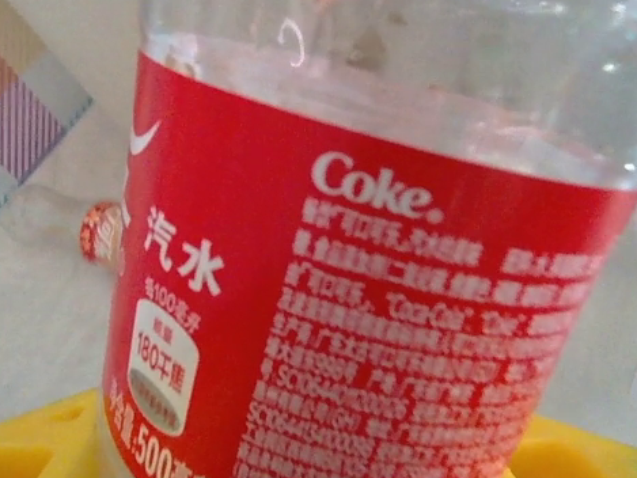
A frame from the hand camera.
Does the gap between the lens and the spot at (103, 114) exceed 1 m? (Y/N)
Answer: N
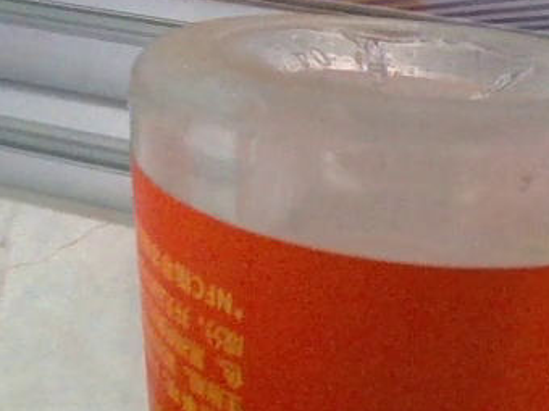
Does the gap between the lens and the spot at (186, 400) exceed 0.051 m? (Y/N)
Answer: Y
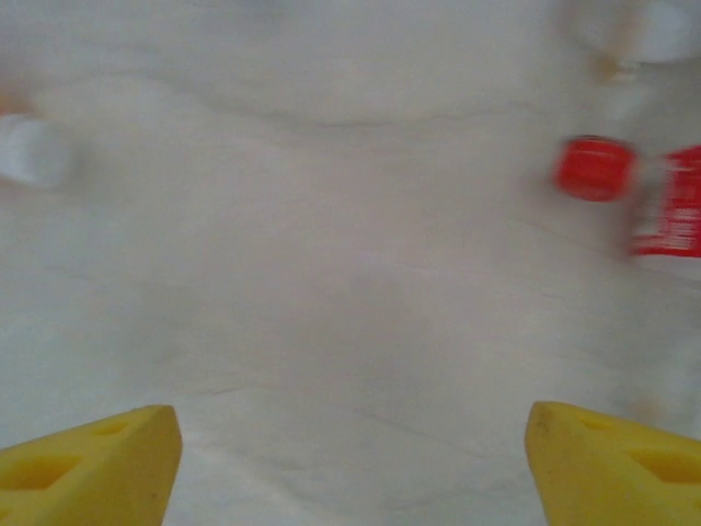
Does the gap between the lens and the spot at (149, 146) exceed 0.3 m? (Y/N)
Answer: N
